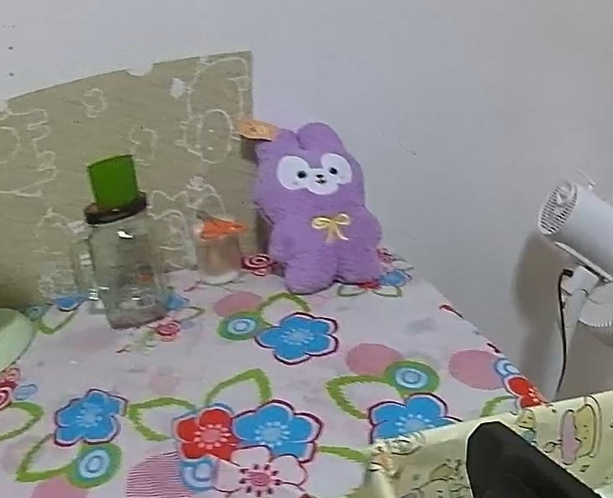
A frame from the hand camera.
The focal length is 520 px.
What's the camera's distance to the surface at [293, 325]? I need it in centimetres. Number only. 53.7
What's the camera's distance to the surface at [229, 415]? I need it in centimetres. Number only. 41.0
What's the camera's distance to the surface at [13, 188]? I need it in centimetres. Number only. 60.2
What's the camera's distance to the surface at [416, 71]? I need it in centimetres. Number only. 70.1
